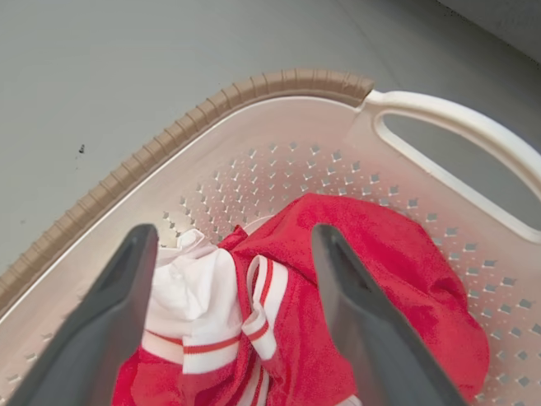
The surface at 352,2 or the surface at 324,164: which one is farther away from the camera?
the surface at 352,2
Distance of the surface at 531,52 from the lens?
approximately 0.341 m
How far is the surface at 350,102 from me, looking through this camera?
approximately 0.207 m
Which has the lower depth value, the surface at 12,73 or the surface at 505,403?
the surface at 505,403
